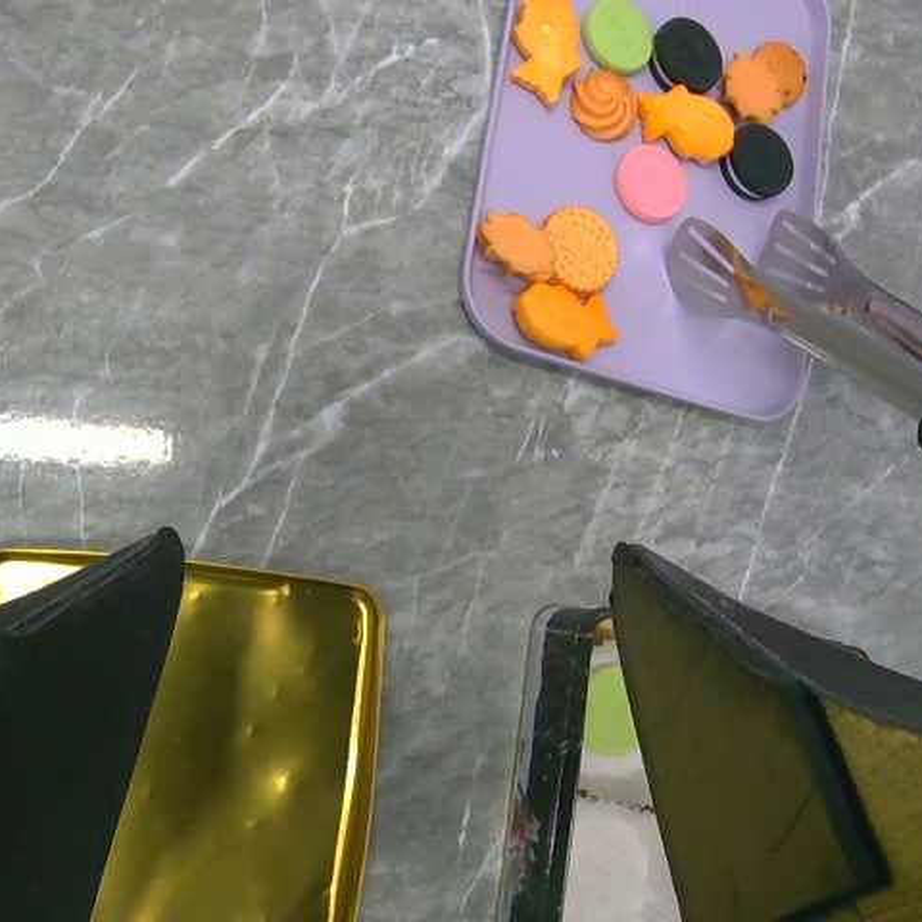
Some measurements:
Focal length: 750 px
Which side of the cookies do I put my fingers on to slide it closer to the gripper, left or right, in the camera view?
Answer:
Right
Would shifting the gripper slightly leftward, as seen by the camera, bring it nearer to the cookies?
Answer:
No
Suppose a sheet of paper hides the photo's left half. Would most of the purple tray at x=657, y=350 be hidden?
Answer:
No
